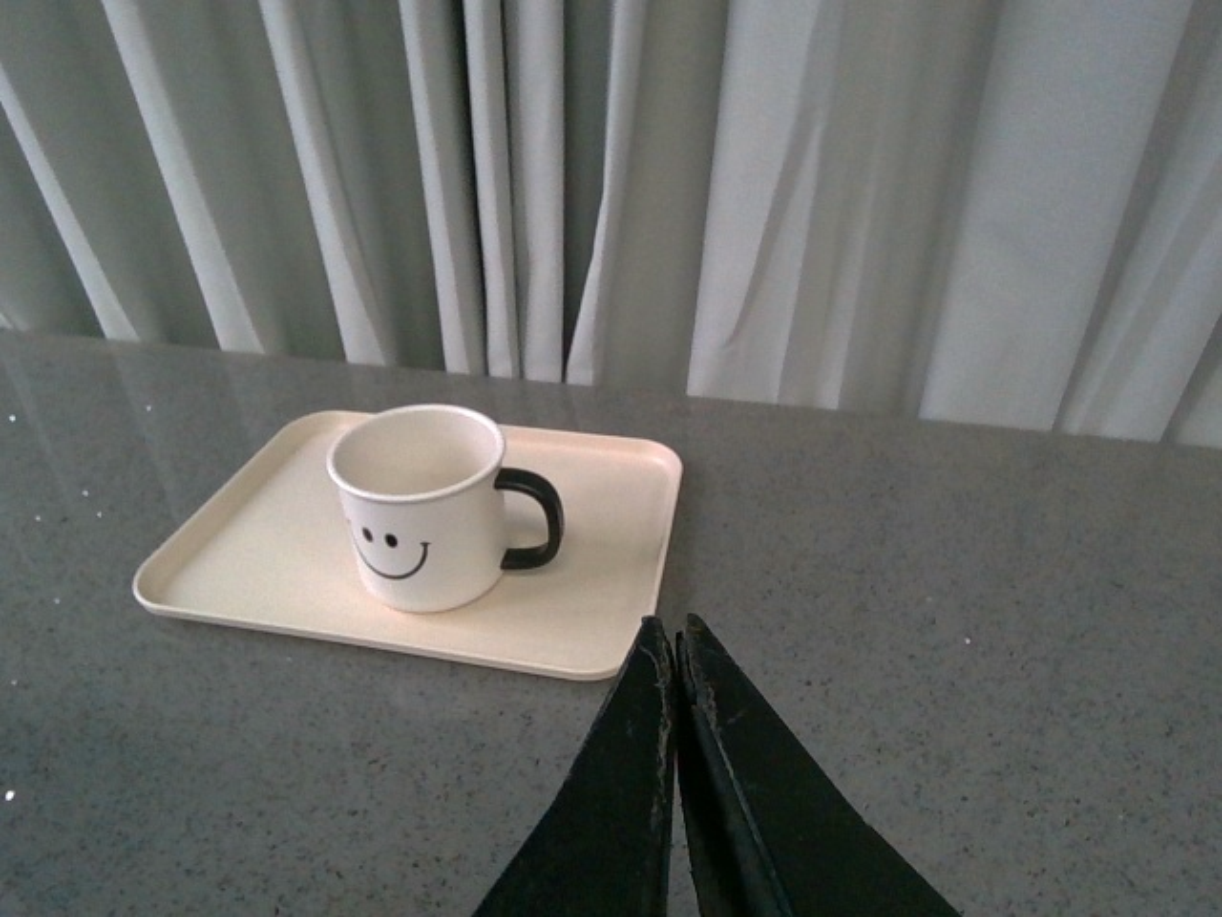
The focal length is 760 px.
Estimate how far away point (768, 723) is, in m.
0.077
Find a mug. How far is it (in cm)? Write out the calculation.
Location: (417, 472)
Edge pixels: (416, 405), (479, 594)
Span in pixels = √((479 - 416)² + (594 - 405)²) = 199 px
True span ≈ 11.7 cm
Depth = focal length · true span / span in pixels = 760 · 11.7 / 199 = 44.7 cm
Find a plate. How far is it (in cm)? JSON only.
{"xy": [260, 562], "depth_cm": 47.1}
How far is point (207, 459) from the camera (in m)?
0.576
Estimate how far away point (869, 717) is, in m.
0.373
